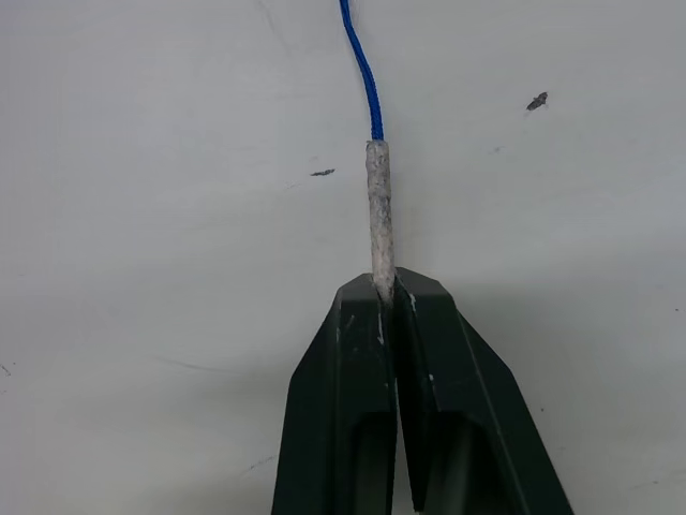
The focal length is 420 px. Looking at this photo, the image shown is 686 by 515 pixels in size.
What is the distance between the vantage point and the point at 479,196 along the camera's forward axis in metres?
0.106

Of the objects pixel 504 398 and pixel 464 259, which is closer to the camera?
pixel 504 398

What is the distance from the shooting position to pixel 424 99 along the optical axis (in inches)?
4.29

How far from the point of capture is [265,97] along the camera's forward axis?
115 millimetres

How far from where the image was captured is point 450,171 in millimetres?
107

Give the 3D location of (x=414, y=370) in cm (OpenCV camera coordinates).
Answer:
(1.1, 1.9, 6.8)

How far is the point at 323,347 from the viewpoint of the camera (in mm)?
72

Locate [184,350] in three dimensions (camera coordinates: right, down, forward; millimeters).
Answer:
(-42, 25, 111)

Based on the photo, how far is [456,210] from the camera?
0.105 m

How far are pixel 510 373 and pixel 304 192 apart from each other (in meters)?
0.067

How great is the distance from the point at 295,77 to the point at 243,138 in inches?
0.86

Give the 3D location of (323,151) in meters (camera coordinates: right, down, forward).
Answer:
(-0.005, -0.027, 0.111)

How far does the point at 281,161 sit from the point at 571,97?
79mm

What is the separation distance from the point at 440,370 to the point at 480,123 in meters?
0.072

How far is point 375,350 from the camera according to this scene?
0.066 m

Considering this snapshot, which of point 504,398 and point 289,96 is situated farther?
point 289,96

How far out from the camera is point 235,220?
112 mm

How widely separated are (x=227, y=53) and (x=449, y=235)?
0.265 ft

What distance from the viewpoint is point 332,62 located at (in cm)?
11.4

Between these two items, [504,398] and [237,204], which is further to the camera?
[237,204]
